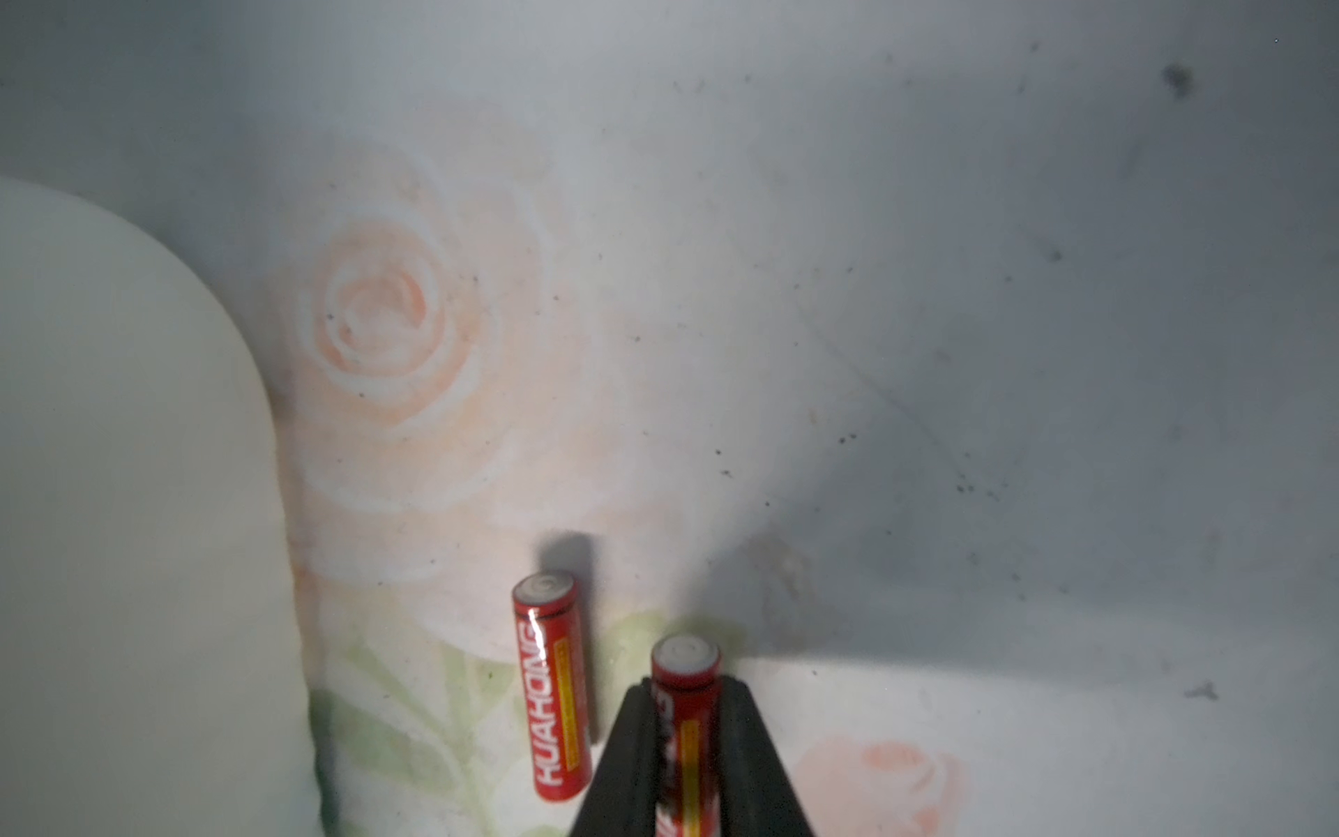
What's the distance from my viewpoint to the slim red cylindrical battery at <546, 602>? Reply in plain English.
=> The slim red cylindrical battery at <546, 602> has a depth from the camera of 0.10 m.
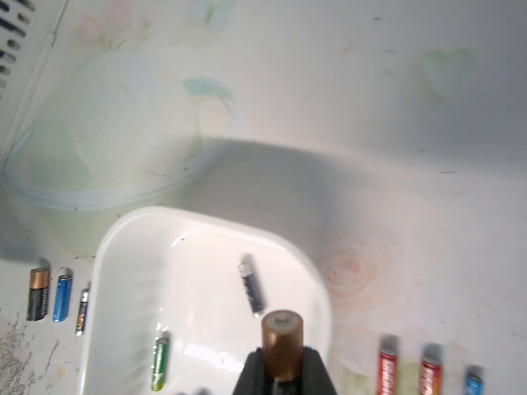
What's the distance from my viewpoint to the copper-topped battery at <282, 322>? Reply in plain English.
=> The copper-topped battery at <282, 322> has a depth from the camera of 0.09 m.
